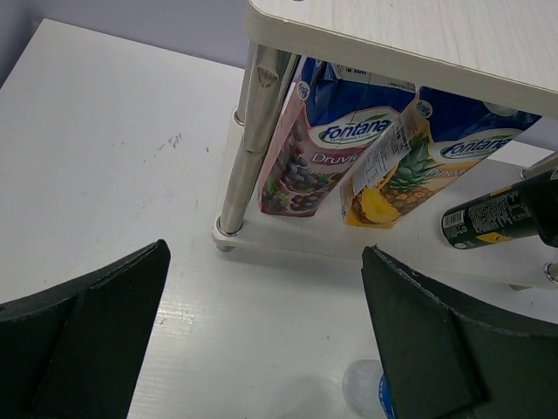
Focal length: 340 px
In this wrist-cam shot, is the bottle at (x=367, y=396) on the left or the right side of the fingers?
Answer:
right
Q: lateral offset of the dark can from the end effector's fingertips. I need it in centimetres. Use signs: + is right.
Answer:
24.8
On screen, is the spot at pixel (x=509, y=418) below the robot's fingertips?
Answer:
yes
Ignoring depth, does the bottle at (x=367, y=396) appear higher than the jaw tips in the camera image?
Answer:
no
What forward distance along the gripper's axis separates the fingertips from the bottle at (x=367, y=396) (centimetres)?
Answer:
1.0
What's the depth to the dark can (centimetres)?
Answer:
33.9
